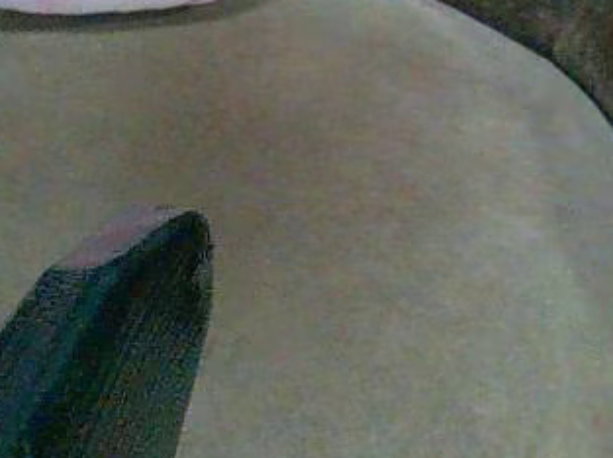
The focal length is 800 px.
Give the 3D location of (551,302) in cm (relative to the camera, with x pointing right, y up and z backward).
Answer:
(14.7, -4.4, -46.8)

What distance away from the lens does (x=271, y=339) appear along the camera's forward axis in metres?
0.434

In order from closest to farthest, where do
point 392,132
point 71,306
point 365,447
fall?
1. point 71,306
2. point 365,447
3. point 392,132

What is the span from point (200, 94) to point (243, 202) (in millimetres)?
93

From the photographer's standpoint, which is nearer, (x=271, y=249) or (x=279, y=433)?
(x=279, y=433)

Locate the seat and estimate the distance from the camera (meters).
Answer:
(373,259), 0.465 meters

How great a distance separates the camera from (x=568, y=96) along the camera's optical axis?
1.913 ft

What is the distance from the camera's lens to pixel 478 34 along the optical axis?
612mm

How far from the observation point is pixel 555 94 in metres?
0.583

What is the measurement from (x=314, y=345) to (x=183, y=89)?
7.87 inches

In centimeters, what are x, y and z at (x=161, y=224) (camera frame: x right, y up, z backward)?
(-1.6, 0.1, -9.3)

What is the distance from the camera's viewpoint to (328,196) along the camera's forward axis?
0.487m

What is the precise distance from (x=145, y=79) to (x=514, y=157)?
0.254 m

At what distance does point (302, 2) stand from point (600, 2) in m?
0.227

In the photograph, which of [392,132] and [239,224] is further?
[392,132]

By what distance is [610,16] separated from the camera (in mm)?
539

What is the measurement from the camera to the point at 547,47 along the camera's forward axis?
0.599 m

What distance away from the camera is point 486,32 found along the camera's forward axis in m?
0.616
